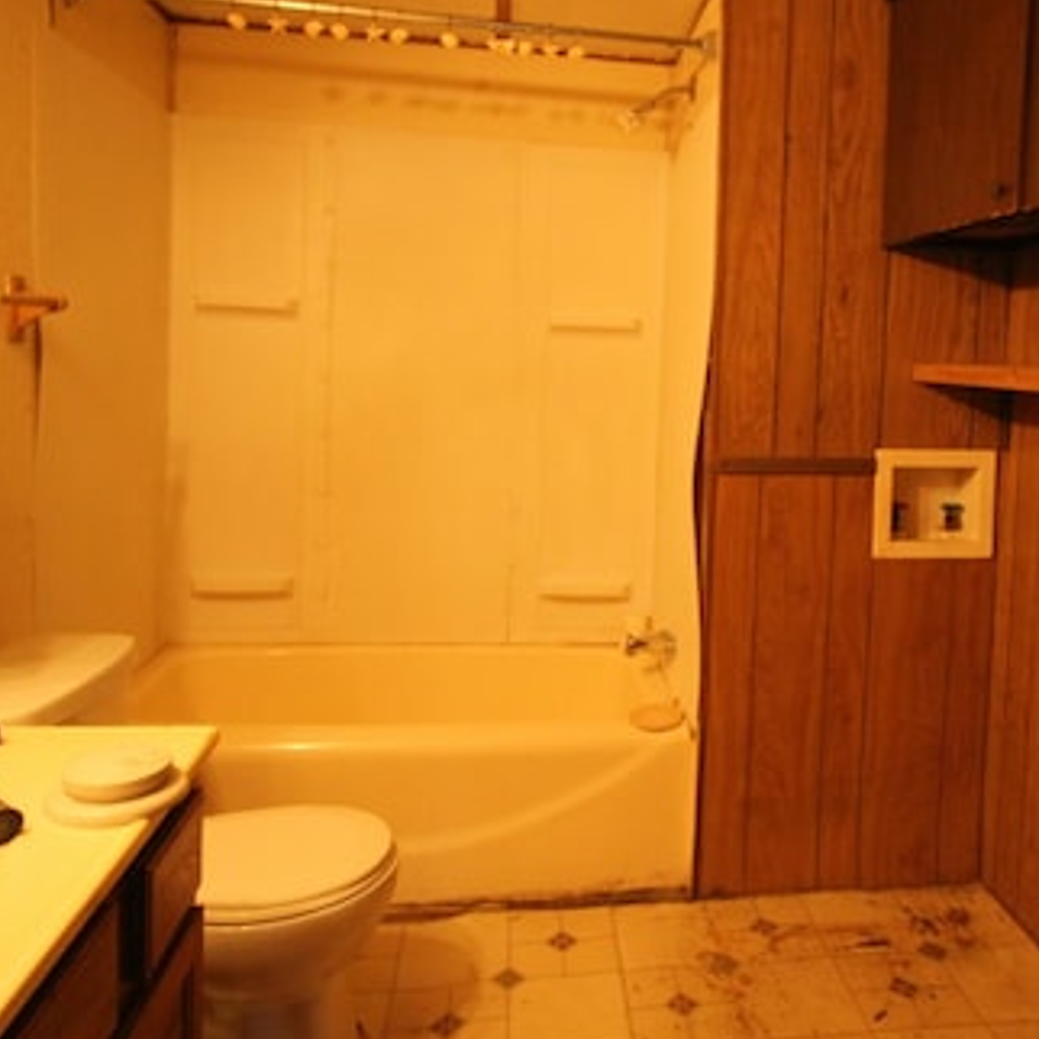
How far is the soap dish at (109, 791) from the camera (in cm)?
108.3
